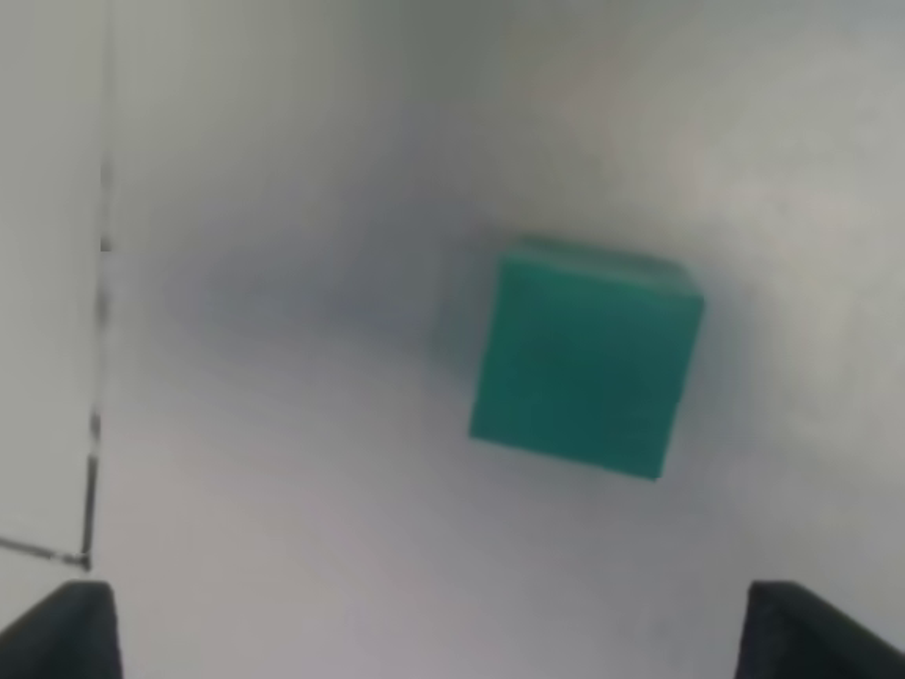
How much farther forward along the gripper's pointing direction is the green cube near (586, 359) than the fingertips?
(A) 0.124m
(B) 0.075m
B
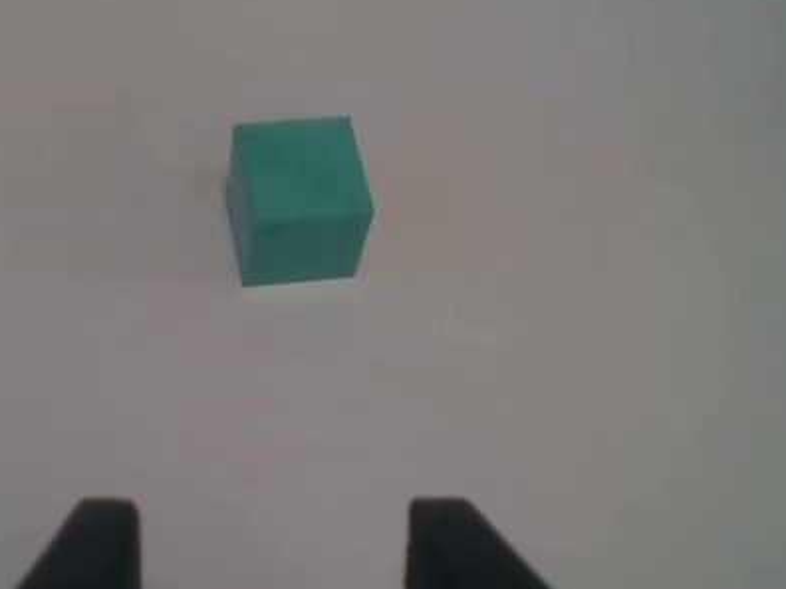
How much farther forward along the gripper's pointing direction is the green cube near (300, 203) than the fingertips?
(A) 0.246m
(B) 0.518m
A
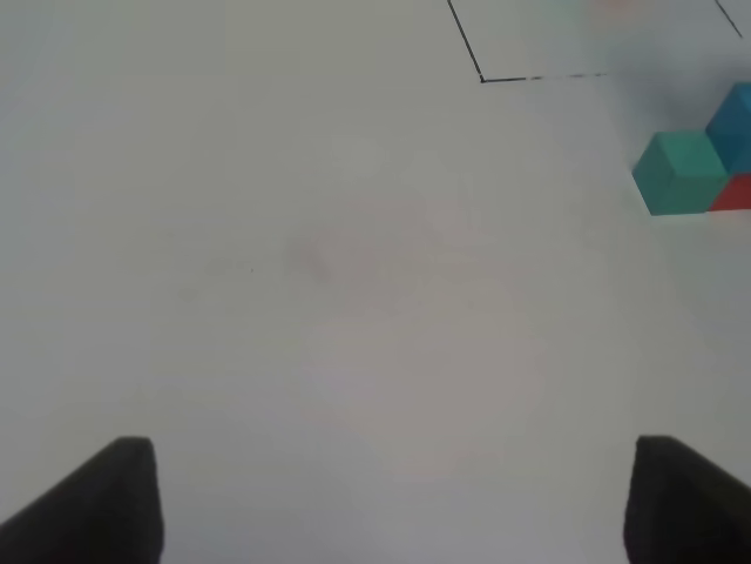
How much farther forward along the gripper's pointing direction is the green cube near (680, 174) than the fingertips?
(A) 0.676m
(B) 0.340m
B
